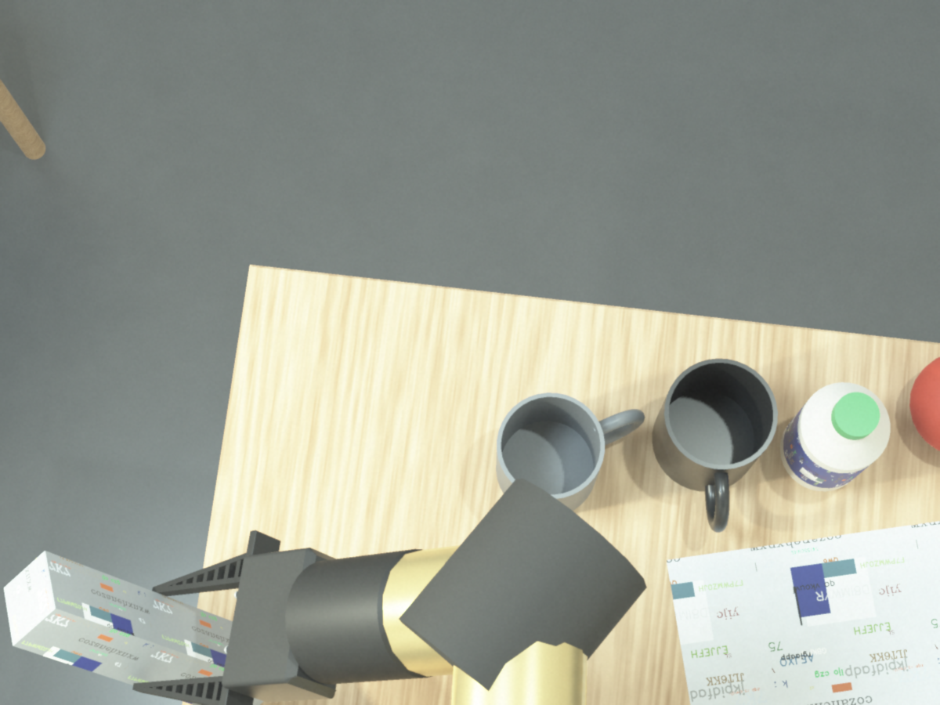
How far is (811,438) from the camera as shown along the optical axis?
124.3 centimetres

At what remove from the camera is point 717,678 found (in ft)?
4.27

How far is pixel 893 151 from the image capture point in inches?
90.71

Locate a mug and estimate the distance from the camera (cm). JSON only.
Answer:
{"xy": [558, 445], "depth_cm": 133.9}

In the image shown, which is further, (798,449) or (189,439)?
(189,439)

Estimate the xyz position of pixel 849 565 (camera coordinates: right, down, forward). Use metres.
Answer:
(0.273, 0.154, 1.320)

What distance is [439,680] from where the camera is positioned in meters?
1.30

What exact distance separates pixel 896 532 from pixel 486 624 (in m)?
0.49

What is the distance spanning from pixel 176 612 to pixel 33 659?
1055 mm

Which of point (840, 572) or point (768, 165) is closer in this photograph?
point (840, 572)

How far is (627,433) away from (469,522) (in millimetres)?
131

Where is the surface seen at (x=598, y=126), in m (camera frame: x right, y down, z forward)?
(0.162, -0.285, 2.315)

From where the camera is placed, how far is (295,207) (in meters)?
2.29

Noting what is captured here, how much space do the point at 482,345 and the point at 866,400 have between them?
295 mm

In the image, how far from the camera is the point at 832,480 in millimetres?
1287

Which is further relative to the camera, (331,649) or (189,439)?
(189,439)

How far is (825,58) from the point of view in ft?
7.66

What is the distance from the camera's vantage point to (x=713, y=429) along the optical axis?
1.34m

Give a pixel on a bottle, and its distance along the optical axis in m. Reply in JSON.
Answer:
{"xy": [835, 436], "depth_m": 1.228}
